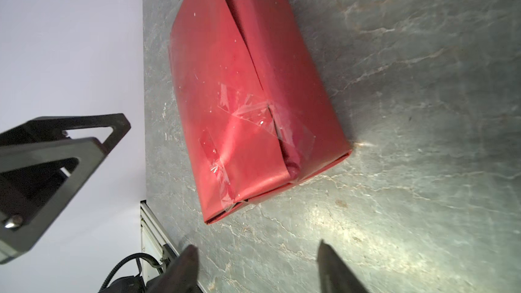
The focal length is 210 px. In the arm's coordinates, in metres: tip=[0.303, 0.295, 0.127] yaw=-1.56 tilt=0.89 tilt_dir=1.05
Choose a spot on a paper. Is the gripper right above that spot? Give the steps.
Paper: pixel (247, 90)
Spot straight below the gripper: (353, 197)
Error right in the image ≈ -0.041 m
Error up in the image ≈ 0.079 m
Image right, in the arm's axes = (cos(yaw), sin(yaw)) = (cos(-1.56), sin(-1.56)) = (0.011, -1.000)
Image up, in the arm's axes = (-sin(yaw), cos(yaw)) = (1.000, 0.011)
Move = error right × image right + error up × image up = -0.041 × (0.011, -1.000) + 0.079 × (1.000, 0.011) = (0.079, 0.042) m
Goal = tip + move = (0.303, 0.295) + (0.079, 0.042) = (0.382, 0.337) m
Distance to move = √(0.079² + 0.042²) = 0.089 m
Lined up (within 0.02 m)? 0.089 ≥ 0.02, so no
